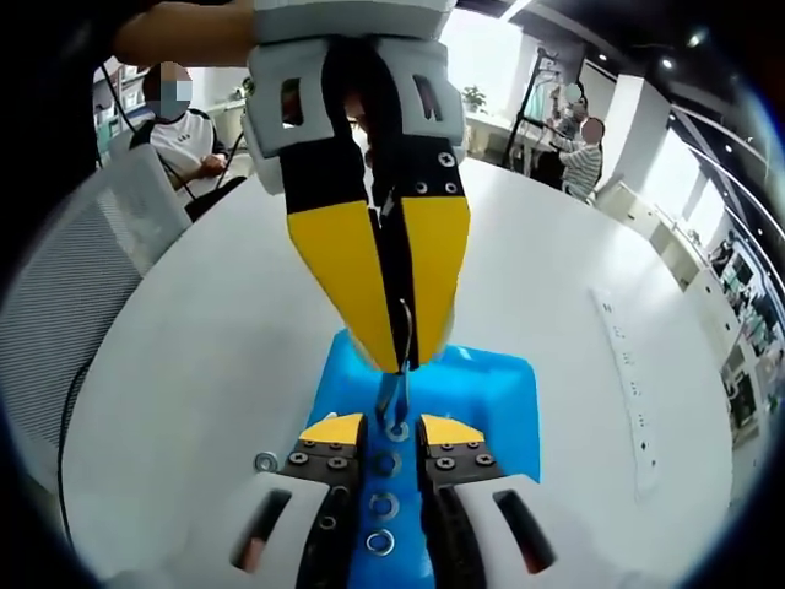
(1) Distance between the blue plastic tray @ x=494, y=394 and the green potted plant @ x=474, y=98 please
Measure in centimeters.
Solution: approximately 312.3 cm
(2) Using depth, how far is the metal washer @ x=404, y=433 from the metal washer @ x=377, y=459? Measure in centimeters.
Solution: approximately 2.5 cm
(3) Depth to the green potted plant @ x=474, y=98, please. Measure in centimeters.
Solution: approximately 212.8 cm
